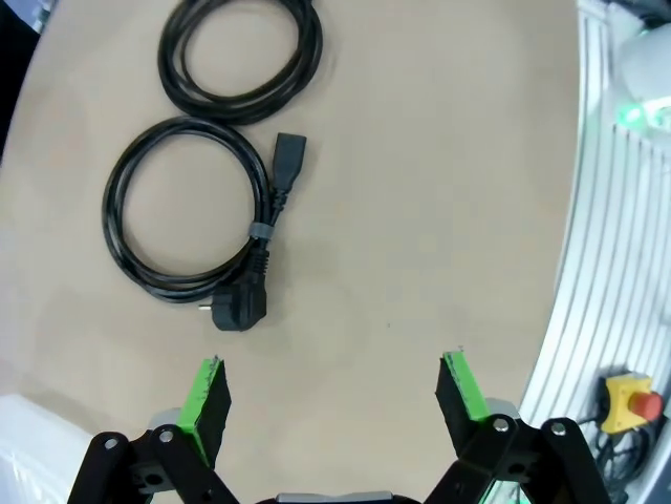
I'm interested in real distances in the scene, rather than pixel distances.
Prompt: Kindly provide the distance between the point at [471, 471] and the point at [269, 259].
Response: ~248 millimeters

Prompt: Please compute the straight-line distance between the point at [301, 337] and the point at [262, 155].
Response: ~152 millimeters

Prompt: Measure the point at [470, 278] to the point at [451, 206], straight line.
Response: ~62 millimeters

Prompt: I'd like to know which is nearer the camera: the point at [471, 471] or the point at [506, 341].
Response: the point at [471, 471]

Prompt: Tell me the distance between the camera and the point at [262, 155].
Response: ~299 millimeters

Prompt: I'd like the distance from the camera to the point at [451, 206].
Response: ~299 millimeters

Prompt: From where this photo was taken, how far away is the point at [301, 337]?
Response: ~306 millimeters

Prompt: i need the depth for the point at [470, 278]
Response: ~301 millimeters

